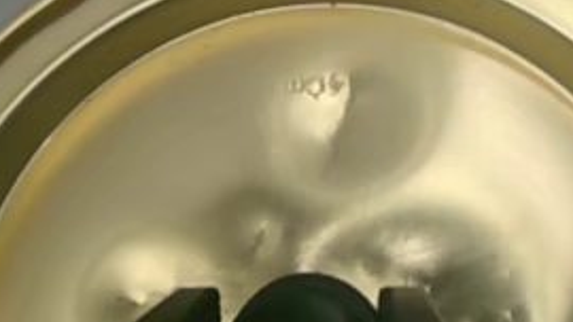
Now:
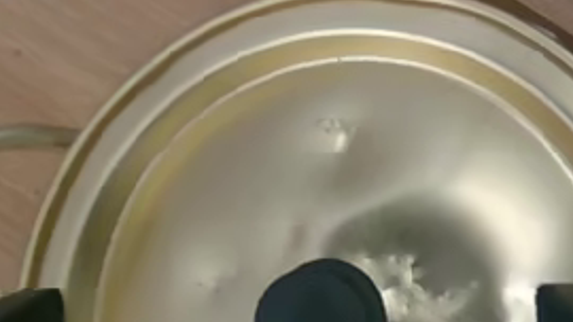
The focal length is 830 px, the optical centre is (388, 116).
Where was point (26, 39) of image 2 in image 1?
hidden
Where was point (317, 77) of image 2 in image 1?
hidden
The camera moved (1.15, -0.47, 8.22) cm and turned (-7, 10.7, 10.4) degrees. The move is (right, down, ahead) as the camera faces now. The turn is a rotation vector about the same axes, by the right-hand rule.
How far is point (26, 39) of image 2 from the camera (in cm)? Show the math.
Match in image 1: hidden, so can't triangulate
Depth ≈ 30.6 cm
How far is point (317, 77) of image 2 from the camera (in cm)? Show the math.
Match in image 1: hidden, so can't triangulate
Depth ≈ 21.3 cm
